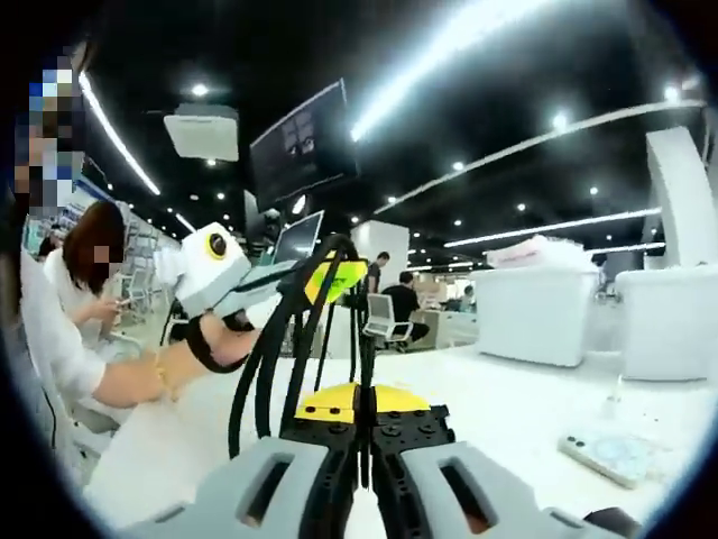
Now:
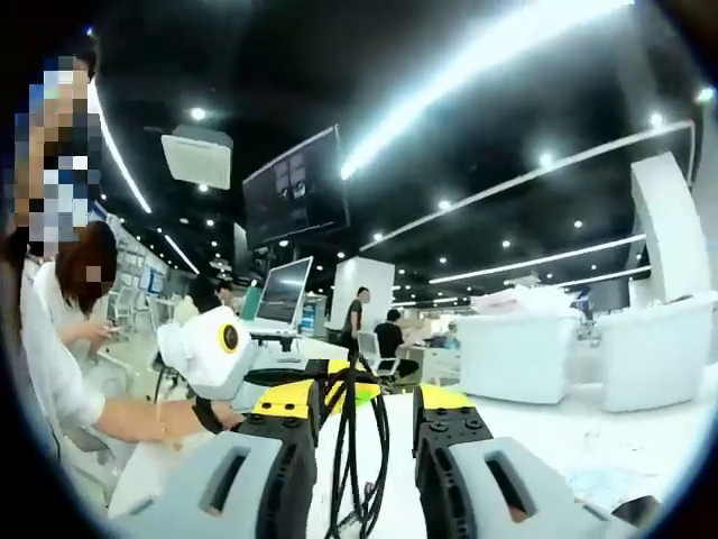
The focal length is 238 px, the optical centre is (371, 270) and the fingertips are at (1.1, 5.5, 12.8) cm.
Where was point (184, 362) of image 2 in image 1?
[176, 280]
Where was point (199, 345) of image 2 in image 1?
[188, 258]
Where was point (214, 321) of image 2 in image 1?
[202, 233]
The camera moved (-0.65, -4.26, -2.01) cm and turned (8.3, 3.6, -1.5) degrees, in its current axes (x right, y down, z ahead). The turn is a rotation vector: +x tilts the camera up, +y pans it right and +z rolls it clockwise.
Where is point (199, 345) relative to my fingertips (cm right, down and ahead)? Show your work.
Same point in image 1: (188, 258)
Lens distortion: too large to triangulate
Depth ≈ 14.7 cm
Right of the camera ≈ -13.9 cm
Down from the camera ≈ 6.0 cm
From the fingertips = (right, down, depth) − fingertips = (-13.9, 6.0, 14.7) − (1.1, 5.5, 12.8) = (-15.0, 0.5, 1.9) cm
If I closed now, would that point be between the fingertips? no
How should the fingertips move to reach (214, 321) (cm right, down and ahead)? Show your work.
Same point in image 1: (202, 233)
Lens distortion: too large to triangulate
Depth ≈ 16.6 cm
Right of the camera ≈ -13.3 cm
Down from the camera ≈ 4.4 cm
From the fingertips = (right, down, depth) − fingertips = (-13.3, 4.4, 16.6) − (1.1, 5.5, 12.8) = (-14.4, -1.1, 3.8) cm
If I closed now, would that point be between the fingertips? no
